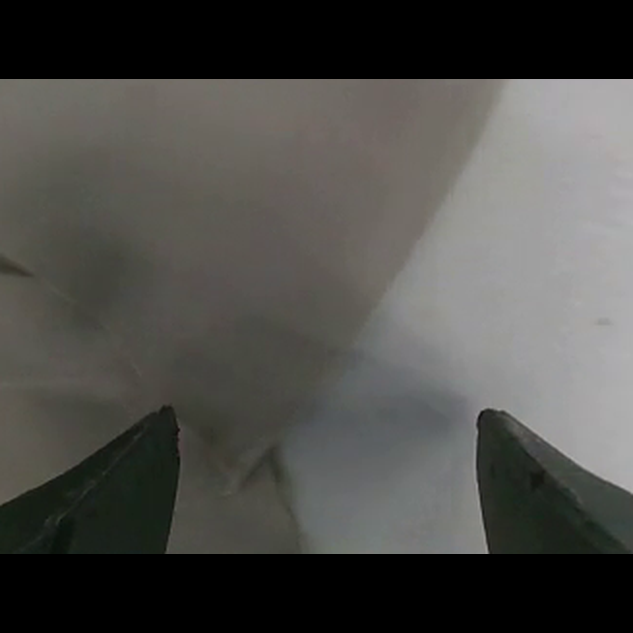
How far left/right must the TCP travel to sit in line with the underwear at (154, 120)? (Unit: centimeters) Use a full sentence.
The off-center distance of the underwear at (154, 120) from the gripper centerline is 3.3 centimetres to the left.

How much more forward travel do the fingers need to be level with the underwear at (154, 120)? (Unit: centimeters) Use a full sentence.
Projected onto the approach axis, the distance from the fingertips to the underwear at (154, 120) comes to 4.6 centimetres.

